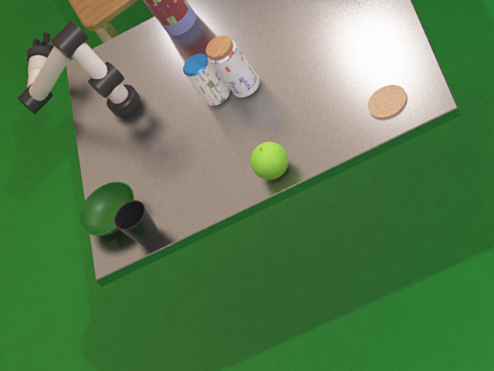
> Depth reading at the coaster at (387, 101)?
2.87 meters
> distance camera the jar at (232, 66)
3.00 meters
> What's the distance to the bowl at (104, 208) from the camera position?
3.07 meters
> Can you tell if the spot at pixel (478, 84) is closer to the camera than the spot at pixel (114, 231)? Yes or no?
No
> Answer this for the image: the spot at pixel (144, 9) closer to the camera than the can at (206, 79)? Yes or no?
No
